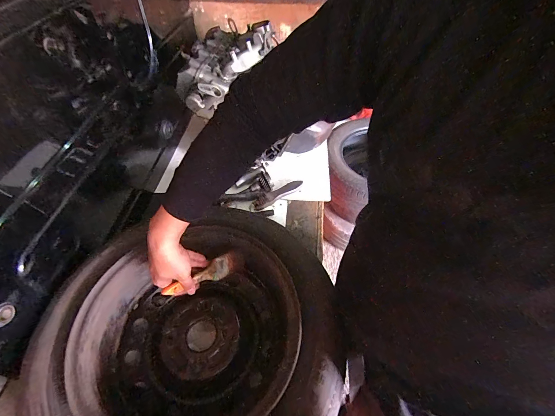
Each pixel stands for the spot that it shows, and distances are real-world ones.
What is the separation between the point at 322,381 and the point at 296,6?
1081 mm

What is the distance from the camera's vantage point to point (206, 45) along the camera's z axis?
87.3 centimetres

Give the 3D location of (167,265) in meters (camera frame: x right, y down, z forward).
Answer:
(-0.174, 0.090, 0.447)

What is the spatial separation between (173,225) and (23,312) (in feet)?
1.061

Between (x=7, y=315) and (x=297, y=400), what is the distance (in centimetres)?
47.1

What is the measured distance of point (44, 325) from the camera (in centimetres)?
50.0

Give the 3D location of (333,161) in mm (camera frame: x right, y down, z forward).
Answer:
(236, -195, 1189)

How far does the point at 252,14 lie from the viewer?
0.999m

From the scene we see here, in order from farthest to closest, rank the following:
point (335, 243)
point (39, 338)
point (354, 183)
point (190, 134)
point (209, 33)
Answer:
point (335, 243) > point (354, 183) > point (190, 134) > point (209, 33) > point (39, 338)

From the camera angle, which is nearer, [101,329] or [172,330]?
[101,329]

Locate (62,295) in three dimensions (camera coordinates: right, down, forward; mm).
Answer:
(-399, 162, 526)

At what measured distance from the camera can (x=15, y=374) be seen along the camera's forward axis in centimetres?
47.0

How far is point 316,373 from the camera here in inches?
17.85

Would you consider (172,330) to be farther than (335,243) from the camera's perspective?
No

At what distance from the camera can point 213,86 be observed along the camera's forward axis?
31.33 inches

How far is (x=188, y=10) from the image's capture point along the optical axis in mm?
1014

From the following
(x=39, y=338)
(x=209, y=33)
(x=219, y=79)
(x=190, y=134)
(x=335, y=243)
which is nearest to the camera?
(x=39, y=338)

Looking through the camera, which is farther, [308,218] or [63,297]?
[308,218]

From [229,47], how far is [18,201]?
26.08 inches

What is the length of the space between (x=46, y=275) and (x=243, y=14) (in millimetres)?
994

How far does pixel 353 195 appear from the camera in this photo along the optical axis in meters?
1.177

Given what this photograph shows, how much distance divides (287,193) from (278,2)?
2.148 feet

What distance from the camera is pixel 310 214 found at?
0.856 metres
